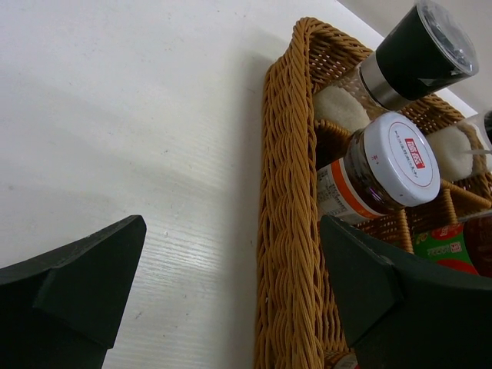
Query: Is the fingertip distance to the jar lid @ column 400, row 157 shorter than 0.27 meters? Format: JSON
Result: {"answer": true}
